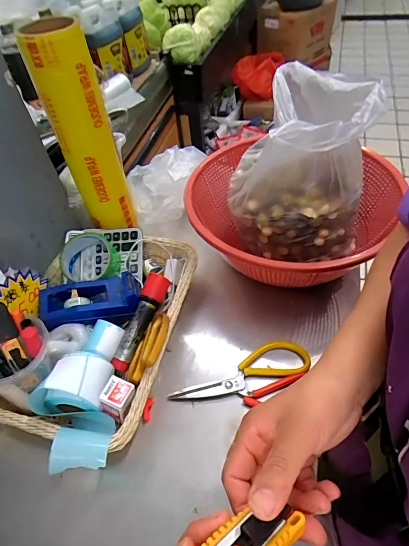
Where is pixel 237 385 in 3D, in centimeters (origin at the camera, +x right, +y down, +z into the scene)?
(4.7, 15.9, 51.0)

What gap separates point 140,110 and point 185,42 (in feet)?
1.471

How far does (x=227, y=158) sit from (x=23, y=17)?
0.721m

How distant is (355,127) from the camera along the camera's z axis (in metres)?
0.394

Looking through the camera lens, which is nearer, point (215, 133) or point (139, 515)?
point (139, 515)

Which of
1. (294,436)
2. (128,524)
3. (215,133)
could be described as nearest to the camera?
(294,436)

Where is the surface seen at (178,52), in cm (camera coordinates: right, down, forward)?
(-10.3, -87.1, 142.2)

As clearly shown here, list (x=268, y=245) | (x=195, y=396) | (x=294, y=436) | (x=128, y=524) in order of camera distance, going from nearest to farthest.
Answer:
(x=294, y=436), (x=128, y=524), (x=195, y=396), (x=268, y=245)

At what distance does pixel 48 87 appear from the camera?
1.590 feet

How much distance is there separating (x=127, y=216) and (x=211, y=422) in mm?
402

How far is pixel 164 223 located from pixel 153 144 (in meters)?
0.722

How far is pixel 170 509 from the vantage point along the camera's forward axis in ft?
1.406

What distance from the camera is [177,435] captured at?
0.487 meters

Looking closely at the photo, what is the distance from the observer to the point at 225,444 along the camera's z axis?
0.469 meters

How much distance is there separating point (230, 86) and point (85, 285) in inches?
78.04

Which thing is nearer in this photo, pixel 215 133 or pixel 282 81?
pixel 282 81

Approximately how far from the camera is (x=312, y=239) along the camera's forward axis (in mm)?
535

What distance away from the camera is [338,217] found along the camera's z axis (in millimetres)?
526

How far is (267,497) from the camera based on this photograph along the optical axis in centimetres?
20.8

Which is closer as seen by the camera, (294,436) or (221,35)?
(294,436)

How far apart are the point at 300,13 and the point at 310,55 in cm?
21.3

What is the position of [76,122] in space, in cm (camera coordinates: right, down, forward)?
(-19.1, -22.4, 53.4)

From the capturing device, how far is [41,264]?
0.588 meters
